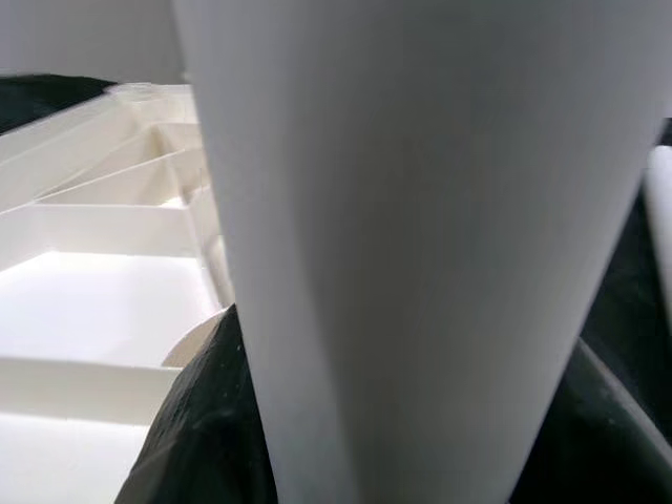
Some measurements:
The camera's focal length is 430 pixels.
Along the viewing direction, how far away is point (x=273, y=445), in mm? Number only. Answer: 61
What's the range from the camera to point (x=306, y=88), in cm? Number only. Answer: 4.8
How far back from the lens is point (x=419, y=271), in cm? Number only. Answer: 5.4
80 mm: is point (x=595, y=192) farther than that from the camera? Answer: No
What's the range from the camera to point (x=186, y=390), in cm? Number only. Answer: 6.0
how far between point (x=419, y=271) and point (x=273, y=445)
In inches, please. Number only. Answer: 1.3
